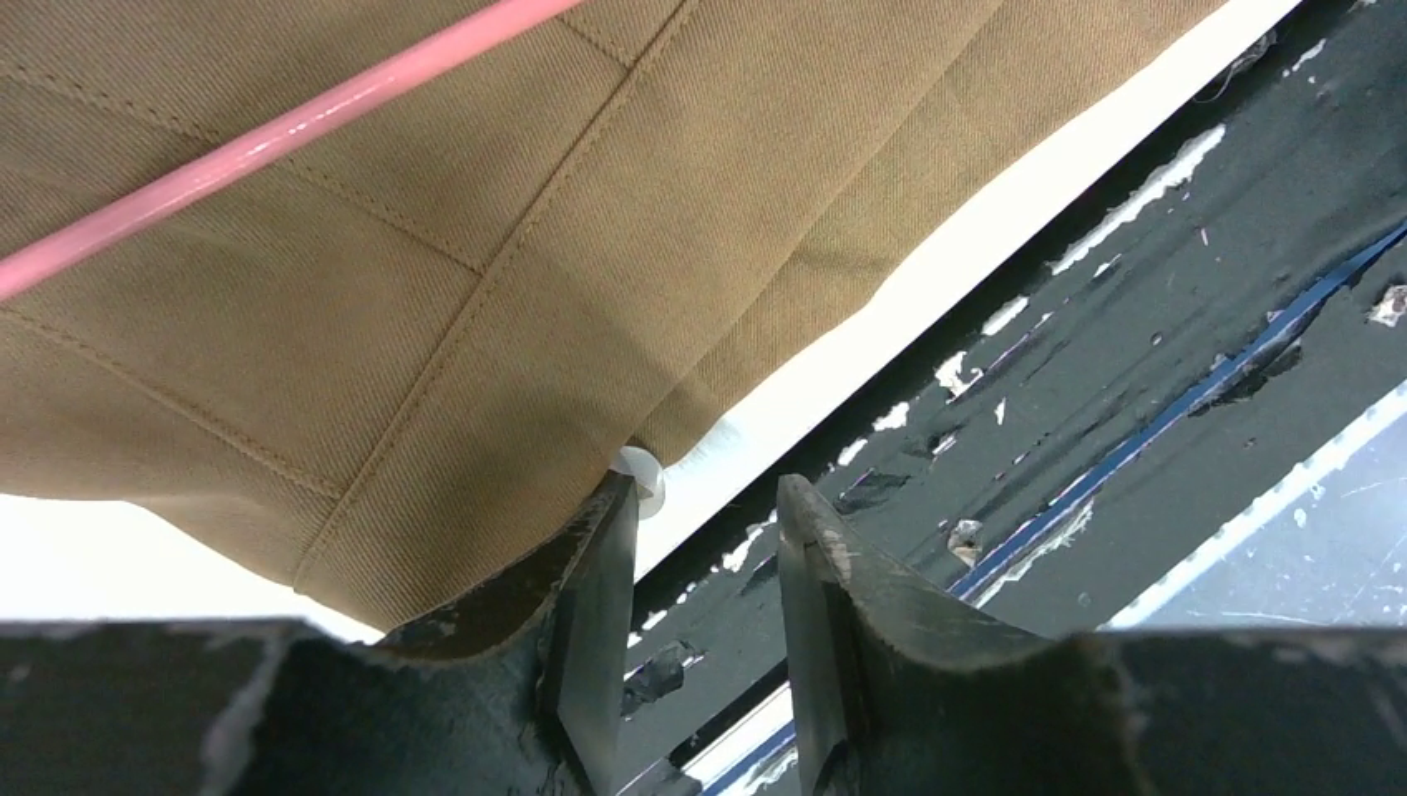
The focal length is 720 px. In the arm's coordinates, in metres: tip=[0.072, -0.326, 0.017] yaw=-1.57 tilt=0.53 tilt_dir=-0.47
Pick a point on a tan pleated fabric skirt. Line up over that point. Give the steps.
Tan pleated fabric skirt: pixel (349, 372)
Spot straight below the gripper: (693, 466)
Gap right in the picture ≈ -0.061 m
Gap up in the picture ≈ 0.035 m
Picture right, in the arm's axes = (cos(yaw), sin(yaw)) = (cos(-1.57), sin(-1.57)) = (0.001, -1.000)
Picture up, in the arm's axes = (-sin(yaw), cos(yaw)) = (1.000, 0.001)
Move = gap right * picture right + gap up * picture up = -0.061 * (0.001, -1.000) + 0.035 * (1.000, 0.001) = (0.035, 0.061) m
Goal = tip + move = (0.072, -0.326) + (0.035, 0.061) = (0.107, -0.265) m
Distance to move = sqrt(0.035^2 + 0.061^2) = 0.070 m
Lined up already (within 0.02 m)? 0.070 >= 0.02, so no
